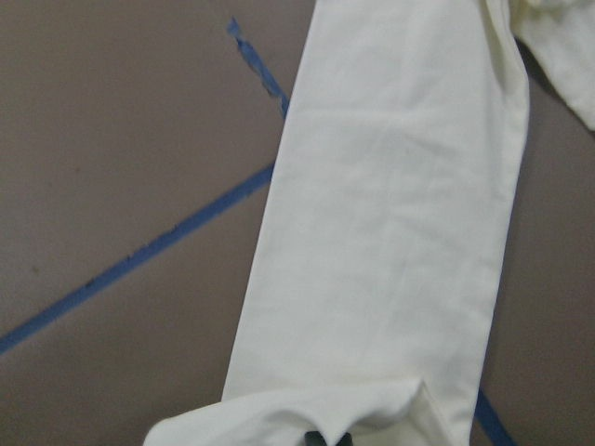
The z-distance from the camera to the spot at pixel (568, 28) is 25.4 cm.
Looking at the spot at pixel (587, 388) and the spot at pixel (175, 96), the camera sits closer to the spot at pixel (587, 388).
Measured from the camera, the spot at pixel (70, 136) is 31.0 cm away.
